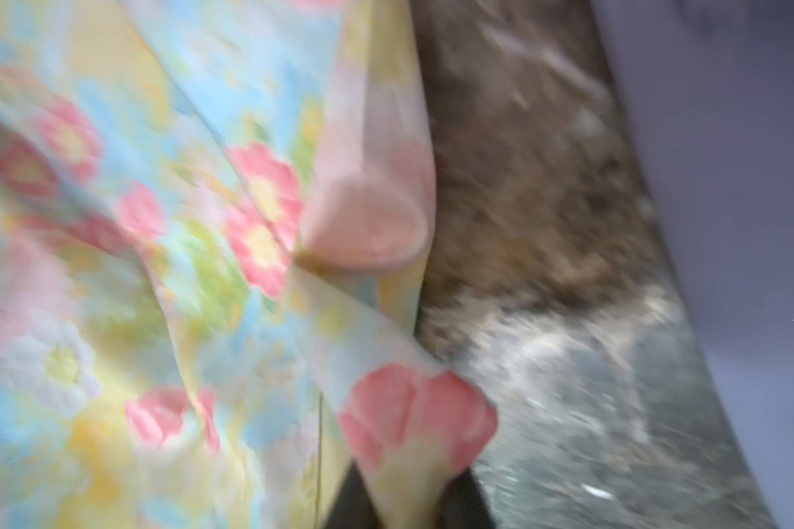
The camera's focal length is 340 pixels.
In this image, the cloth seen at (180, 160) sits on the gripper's left.
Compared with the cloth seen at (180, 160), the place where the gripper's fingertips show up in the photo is lower.
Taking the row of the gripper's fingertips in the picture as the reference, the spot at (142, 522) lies below it.
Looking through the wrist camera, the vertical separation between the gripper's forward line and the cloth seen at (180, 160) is 5.9 centimetres up.
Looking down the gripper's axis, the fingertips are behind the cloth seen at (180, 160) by 7.3 centimetres.
